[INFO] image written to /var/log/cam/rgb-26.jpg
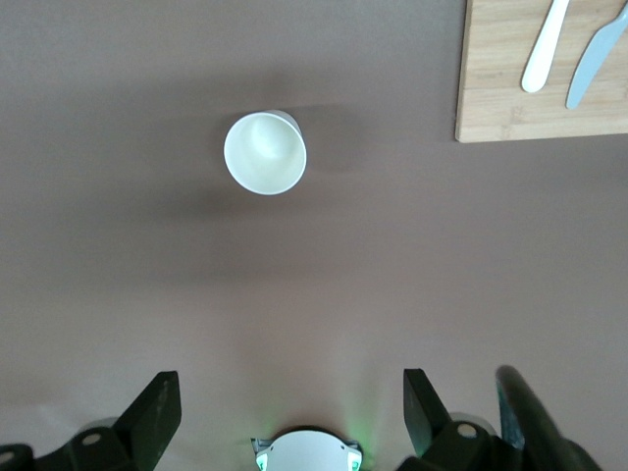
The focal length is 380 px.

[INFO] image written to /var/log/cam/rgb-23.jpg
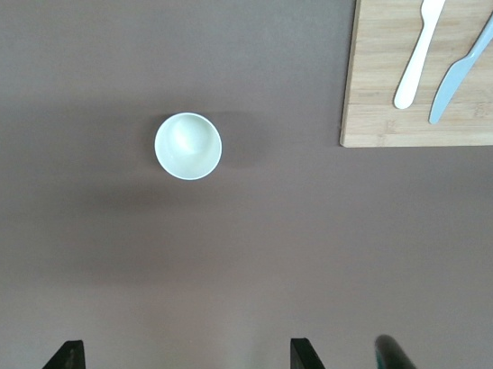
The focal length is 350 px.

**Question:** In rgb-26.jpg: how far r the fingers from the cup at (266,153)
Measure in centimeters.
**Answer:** The cup at (266,153) is located 30.6 centimetres from the end effector's fingertips.

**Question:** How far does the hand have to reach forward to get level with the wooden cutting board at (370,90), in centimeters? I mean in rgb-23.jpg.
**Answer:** Looking down the gripper's axis, the fingertips are behind the wooden cutting board at (370,90) by 28.6 centimetres.

